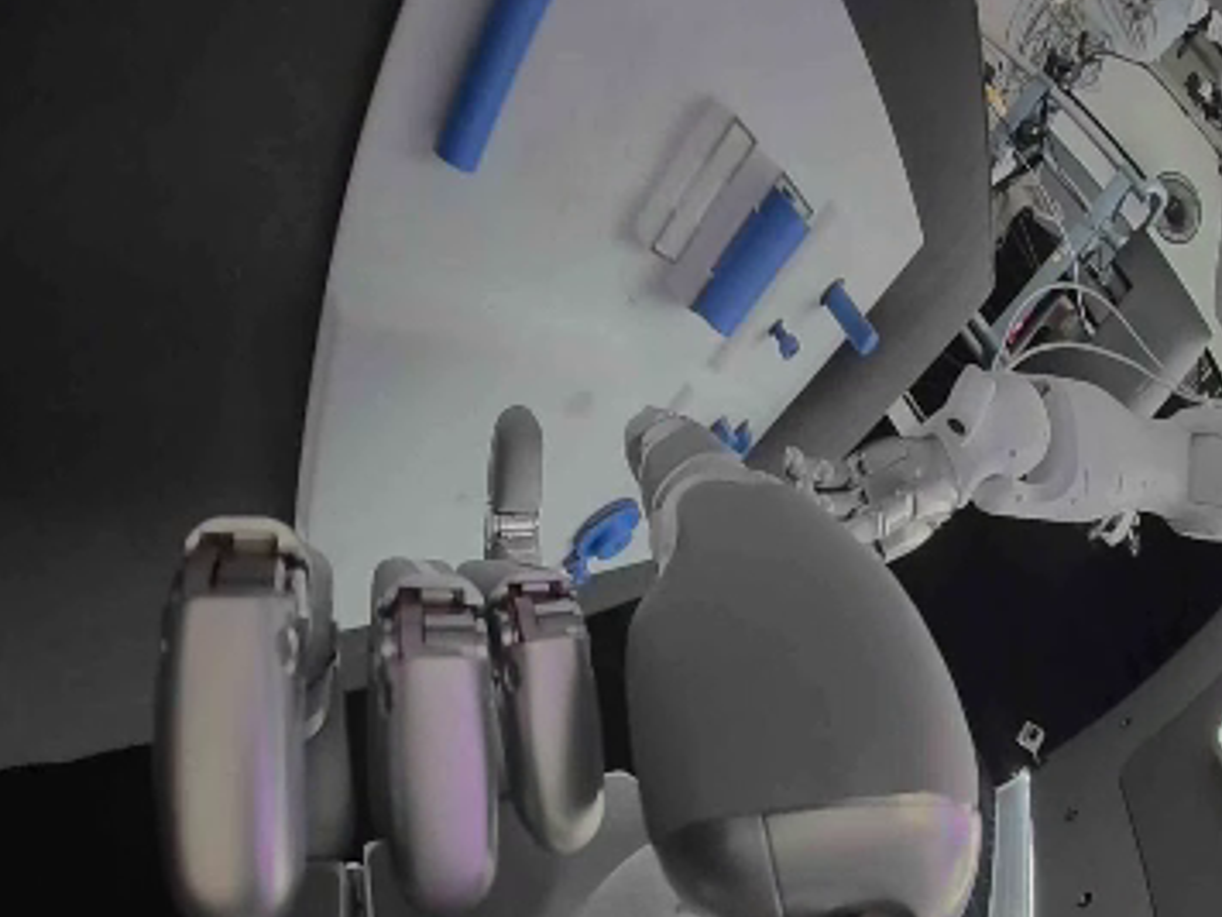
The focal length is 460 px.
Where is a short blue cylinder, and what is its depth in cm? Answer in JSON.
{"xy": [774, 231], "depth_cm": 17.6}
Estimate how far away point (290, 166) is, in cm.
9.9
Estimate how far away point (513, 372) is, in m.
0.206
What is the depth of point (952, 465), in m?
0.348
